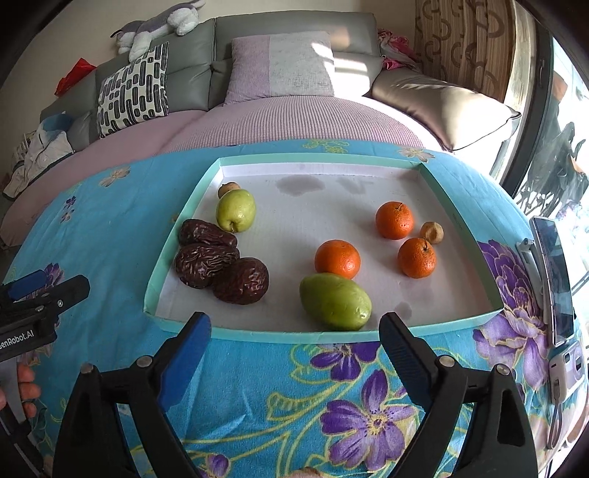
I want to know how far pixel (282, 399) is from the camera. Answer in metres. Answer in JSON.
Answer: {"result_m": 0.126}
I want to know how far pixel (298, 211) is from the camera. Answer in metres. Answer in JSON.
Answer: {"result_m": 0.243}
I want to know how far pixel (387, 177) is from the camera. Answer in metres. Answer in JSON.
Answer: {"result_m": 0.289}
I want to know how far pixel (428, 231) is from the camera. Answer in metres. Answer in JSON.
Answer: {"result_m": 0.197}
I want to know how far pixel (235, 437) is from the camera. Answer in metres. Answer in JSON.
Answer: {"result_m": 0.107}
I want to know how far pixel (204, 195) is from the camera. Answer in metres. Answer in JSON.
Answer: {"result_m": 0.252}
